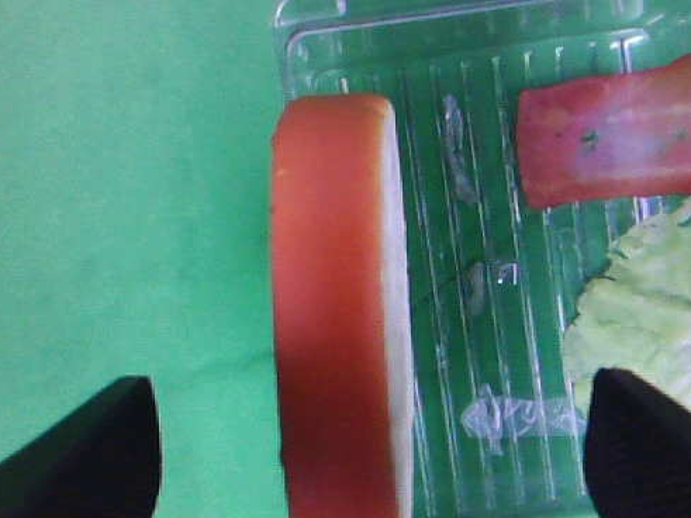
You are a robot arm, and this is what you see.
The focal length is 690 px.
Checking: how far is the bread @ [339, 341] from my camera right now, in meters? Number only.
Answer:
0.112
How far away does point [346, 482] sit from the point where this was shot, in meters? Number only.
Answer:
0.114
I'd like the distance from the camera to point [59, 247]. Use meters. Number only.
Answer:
0.250
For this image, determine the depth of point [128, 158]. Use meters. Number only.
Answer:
0.247
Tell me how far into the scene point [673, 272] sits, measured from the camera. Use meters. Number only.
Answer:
0.228
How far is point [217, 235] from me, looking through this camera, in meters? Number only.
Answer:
0.249
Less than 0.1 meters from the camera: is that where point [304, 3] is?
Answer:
no
